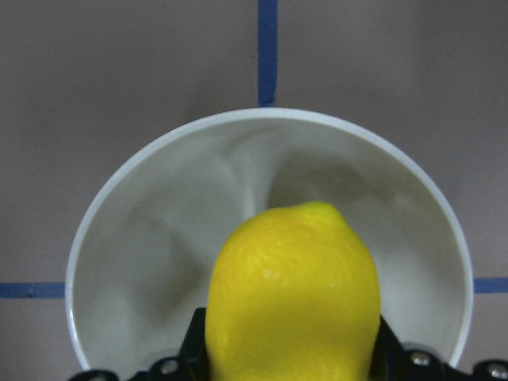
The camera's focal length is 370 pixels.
From where the picture was taken, the bowl at (154, 229) is about 0.178 meters away.
Aiming the end effector at the bowl at (154, 229) requires, in the camera image, a move up.
